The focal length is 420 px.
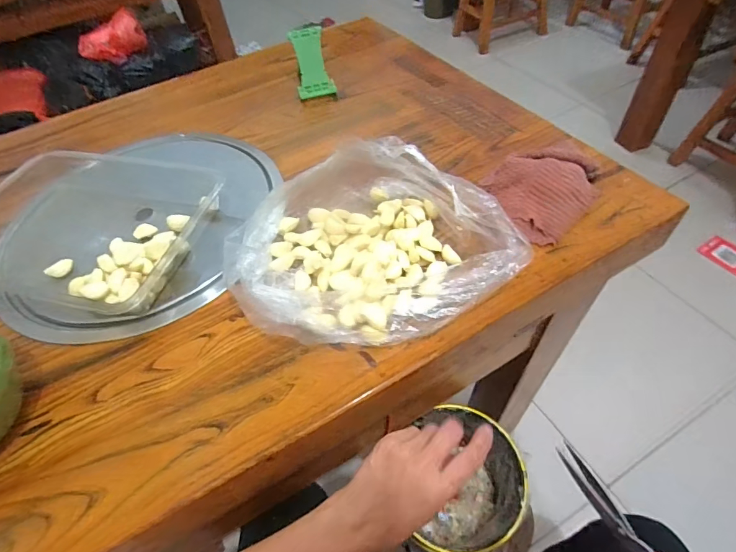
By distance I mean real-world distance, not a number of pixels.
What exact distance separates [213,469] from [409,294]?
0.249m

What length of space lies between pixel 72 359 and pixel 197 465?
0.656ft

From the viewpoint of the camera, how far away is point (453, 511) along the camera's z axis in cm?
86.2

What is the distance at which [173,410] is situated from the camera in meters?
0.406

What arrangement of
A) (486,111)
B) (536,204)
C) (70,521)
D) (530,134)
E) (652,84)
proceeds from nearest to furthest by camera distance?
(70,521), (536,204), (530,134), (486,111), (652,84)

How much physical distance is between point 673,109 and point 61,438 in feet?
6.777

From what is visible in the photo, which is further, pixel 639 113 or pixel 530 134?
pixel 639 113

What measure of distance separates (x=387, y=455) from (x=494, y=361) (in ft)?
0.893

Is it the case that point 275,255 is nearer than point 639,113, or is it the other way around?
point 275,255

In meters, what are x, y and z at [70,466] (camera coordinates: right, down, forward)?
(-0.270, 0.173, 0.377)

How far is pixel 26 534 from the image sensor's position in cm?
34.5

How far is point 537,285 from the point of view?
0.458 meters

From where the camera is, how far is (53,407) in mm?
417

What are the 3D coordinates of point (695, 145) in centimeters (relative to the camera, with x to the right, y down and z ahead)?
(125.0, -49.9, 158.9)

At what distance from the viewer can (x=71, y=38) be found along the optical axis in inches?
68.51

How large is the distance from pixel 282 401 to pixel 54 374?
248 millimetres

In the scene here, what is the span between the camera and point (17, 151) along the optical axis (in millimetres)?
713

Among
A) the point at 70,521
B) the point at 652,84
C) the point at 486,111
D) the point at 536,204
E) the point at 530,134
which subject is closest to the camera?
the point at 70,521

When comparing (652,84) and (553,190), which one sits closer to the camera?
(553,190)

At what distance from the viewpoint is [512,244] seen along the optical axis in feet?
1.405

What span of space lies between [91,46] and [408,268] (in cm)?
181.1

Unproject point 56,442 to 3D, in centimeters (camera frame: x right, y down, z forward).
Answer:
(-29.3, 15.7, 39.2)

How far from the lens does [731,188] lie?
151.7 cm
